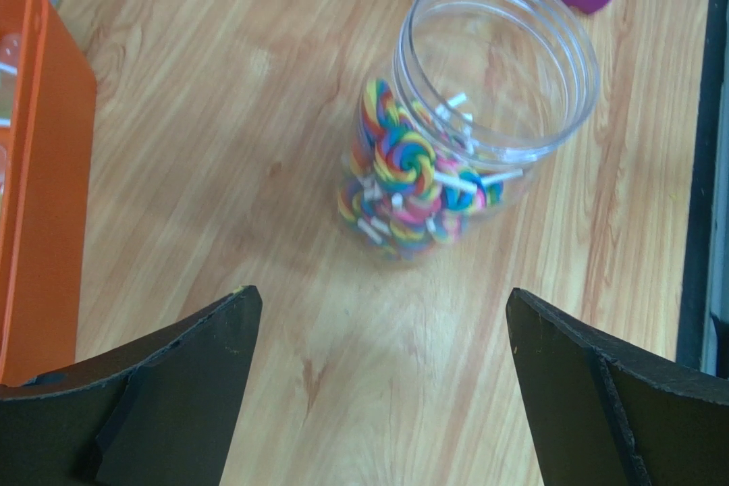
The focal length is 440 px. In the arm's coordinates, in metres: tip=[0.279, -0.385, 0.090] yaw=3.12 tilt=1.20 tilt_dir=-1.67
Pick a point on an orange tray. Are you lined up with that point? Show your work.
Orange tray: at (27, 345)
Going straight down, the gripper lands at: (354, 331)
Gap right in the image: about -0.123 m
Gap up in the image: about -0.016 m
Image right, in the arm's axes = (cos(yaw), sin(yaw)) = (cos(3.12), sin(3.12)) = (-1.000, 0.022)
Image up, in the arm's axes = (-sin(yaw), cos(yaw)) = (-0.022, -1.000)
Move = gap right * image right + gap up * image up = -0.123 * (-1.000, 0.022) + (-0.016) * (-0.022, -1.000) = (0.123, 0.013) m
New position = tip + move = (0.279, -0.385) + (0.123, 0.013) = (0.402, -0.372) m
Length of the move = sqrt(0.123^2 + 0.013^2) = 0.124 m
Lined up (within 0.02 m)? 0.124 >= 0.02, so no
